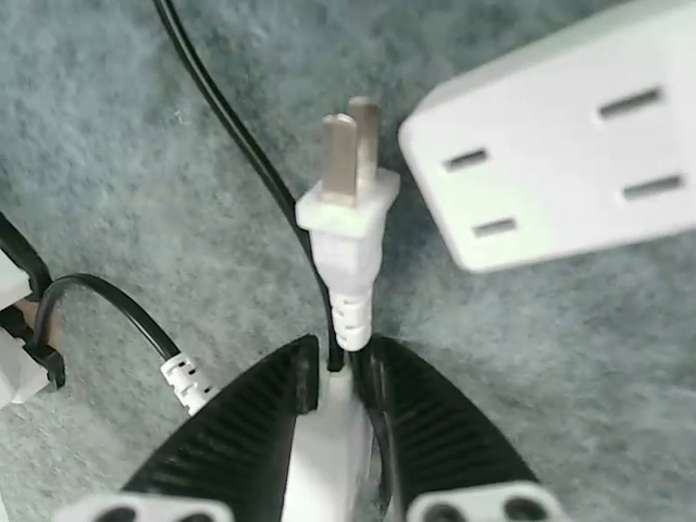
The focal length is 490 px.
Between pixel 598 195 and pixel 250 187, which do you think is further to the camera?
pixel 250 187

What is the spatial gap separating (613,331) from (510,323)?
21 millimetres

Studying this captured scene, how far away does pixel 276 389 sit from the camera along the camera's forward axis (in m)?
0.104

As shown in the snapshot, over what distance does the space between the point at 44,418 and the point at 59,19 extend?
0.202m

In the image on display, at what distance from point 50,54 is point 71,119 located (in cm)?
1.7

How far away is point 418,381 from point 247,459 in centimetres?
3.8

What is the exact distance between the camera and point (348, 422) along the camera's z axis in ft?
0.411

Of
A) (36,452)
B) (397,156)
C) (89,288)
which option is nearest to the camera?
(397,156)

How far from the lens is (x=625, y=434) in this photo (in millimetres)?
115

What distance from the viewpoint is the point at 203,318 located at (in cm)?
15.7

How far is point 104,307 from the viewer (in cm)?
17.6

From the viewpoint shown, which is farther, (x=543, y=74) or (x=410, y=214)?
(x=410, y=214)

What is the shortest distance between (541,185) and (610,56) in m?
0.020

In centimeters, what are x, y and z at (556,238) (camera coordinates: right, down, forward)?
(3.3, -0.4, 8.1)

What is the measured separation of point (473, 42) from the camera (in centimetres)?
8.8

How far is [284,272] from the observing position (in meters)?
0.133

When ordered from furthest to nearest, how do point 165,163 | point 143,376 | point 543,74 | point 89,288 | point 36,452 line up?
point 36,452 > point 143,376 > point 89,288 > point 165,163 > point 543,74

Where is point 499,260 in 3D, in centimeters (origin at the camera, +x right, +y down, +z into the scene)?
(2.5, 0.0, 8.8)

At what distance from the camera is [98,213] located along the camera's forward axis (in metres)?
0.153

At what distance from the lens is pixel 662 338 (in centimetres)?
10.1

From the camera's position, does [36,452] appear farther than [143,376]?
Yes

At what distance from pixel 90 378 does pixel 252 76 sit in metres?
0.159

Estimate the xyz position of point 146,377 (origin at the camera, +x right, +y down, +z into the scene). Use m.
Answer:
(-0.081, 0.044, 0.188)
